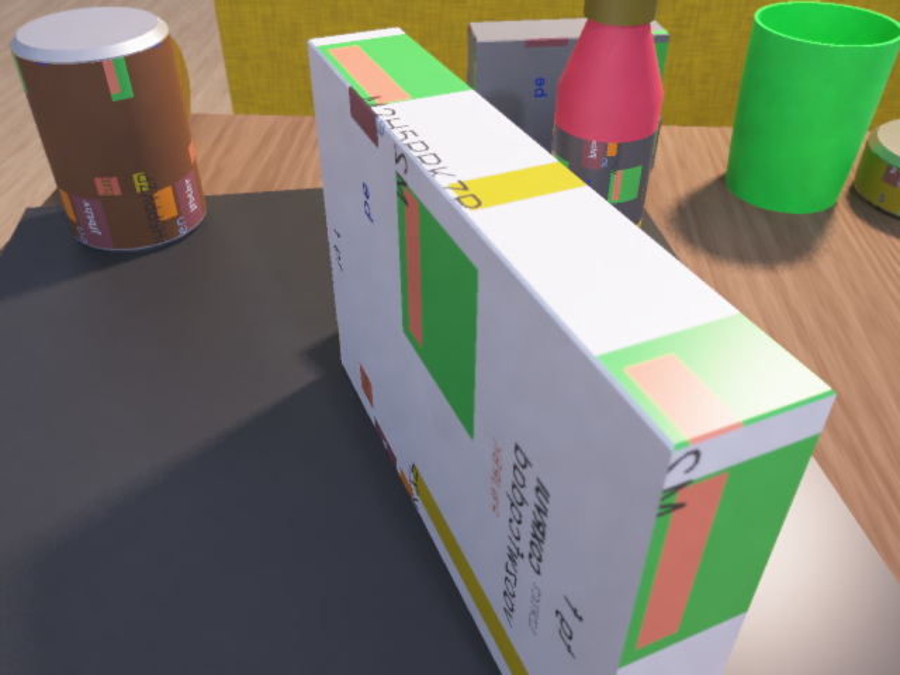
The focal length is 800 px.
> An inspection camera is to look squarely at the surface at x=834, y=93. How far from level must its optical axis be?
roughly 2 degrees
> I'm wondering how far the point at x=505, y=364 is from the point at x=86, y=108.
roughly 29.7 cm
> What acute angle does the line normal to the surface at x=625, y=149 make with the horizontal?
roughly 0 degrees
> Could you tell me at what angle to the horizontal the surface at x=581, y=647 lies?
roughly 90 degrees
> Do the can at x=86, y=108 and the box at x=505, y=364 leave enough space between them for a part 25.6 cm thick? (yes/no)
no
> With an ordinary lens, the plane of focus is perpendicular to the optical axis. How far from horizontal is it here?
roughly 51 degrees
